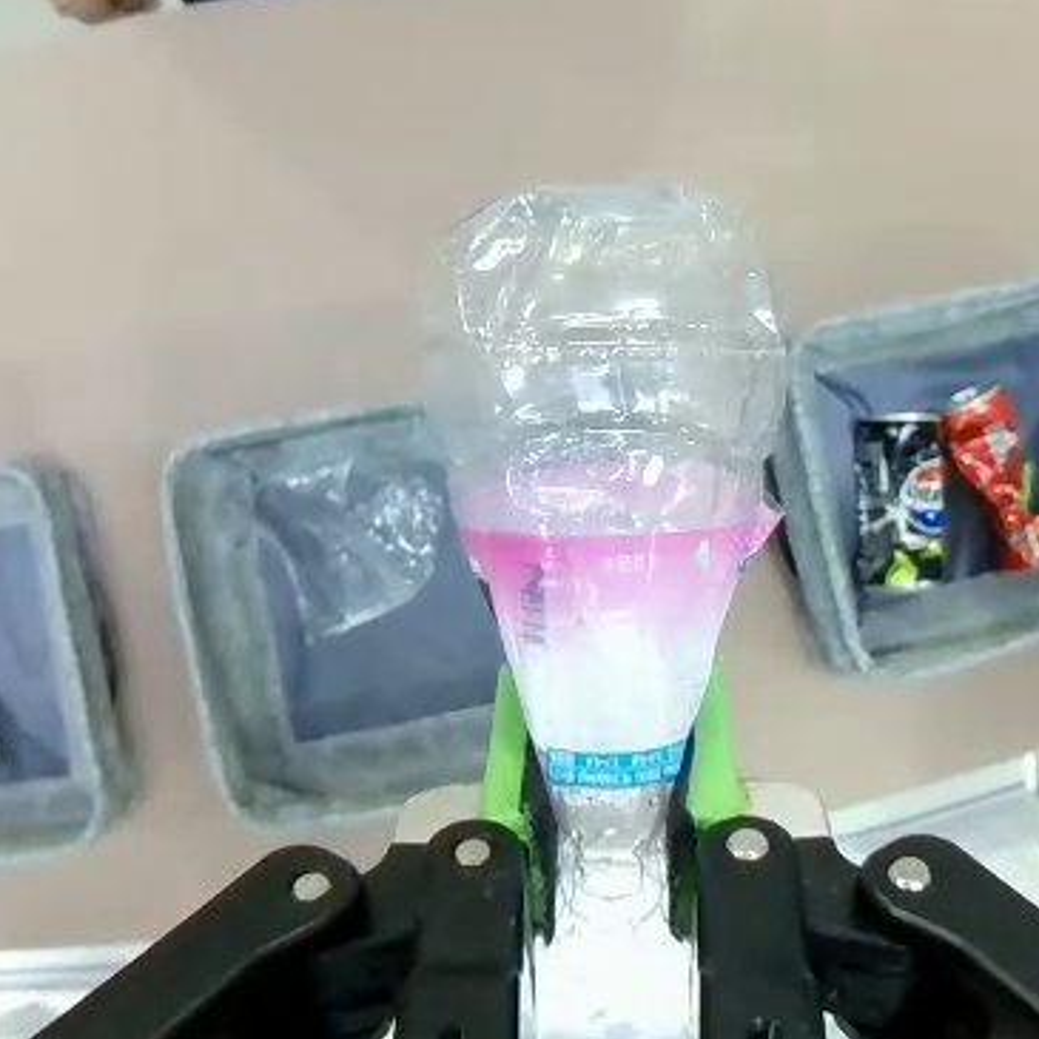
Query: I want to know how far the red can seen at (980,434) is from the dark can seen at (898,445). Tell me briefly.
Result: Looks like 61 mm.
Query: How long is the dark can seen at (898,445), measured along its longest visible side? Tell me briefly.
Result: Estimated 111 mm.
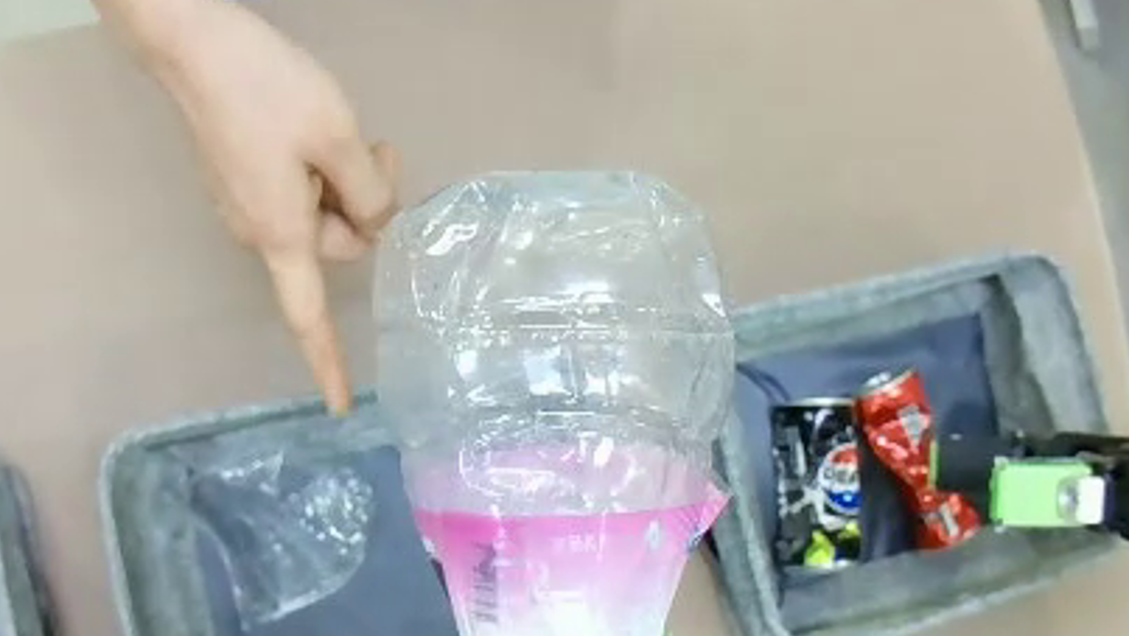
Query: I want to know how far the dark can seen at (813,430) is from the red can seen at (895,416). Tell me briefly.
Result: Looks like 62 mm.
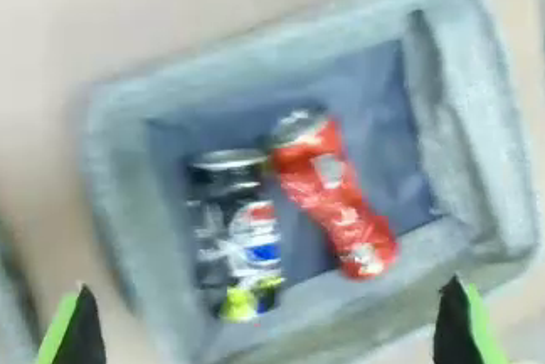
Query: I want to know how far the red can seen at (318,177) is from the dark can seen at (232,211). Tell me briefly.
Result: Looks like 63 mm.
